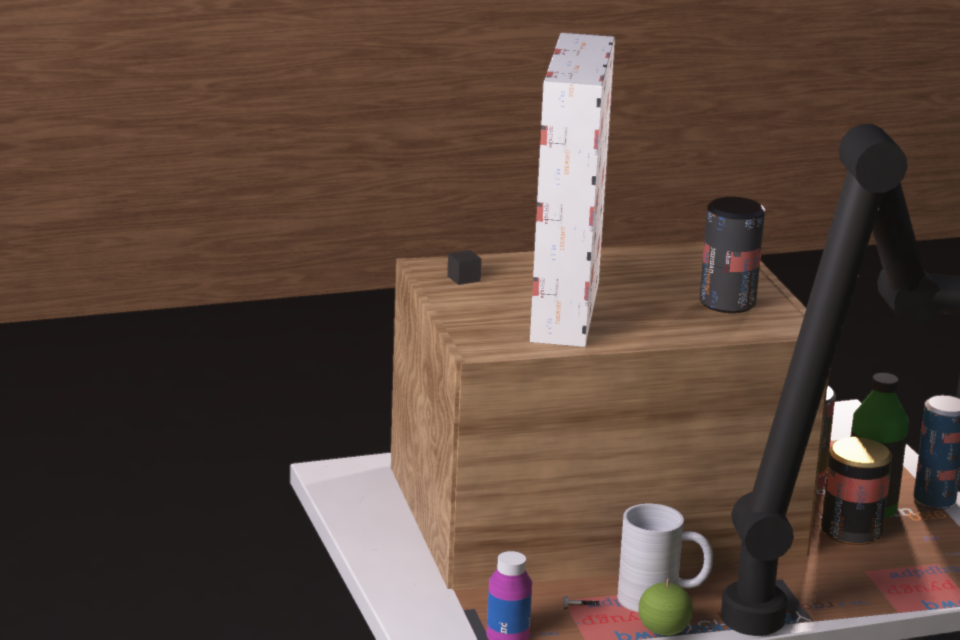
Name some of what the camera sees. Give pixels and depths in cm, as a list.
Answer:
- mug (655, 552): 251.5 cm
- can (939, 454): 277.0 cm

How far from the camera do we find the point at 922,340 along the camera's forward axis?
15.768 feet

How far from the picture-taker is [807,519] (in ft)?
8.720

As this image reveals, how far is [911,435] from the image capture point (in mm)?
4380

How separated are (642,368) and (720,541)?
0.835ft

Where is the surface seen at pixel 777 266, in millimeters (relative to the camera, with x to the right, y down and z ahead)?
(675, -121, 5162)

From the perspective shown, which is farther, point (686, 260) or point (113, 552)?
point (113, 552)

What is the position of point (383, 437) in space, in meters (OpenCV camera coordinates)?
(-0.181, 0.221, 4.280)

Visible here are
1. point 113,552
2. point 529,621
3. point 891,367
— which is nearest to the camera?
point 529,621

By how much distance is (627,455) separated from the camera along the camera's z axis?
2562 mm

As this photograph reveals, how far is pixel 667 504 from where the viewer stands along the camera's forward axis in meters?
2.601

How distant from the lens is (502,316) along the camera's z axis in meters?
2.588

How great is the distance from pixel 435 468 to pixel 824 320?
495mm

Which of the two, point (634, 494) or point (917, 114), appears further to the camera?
point (917, 114)

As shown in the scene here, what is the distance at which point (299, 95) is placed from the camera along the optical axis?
15.456 ft

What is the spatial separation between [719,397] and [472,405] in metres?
0.288

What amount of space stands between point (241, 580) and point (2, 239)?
3.910ft

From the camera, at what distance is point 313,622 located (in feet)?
11.994
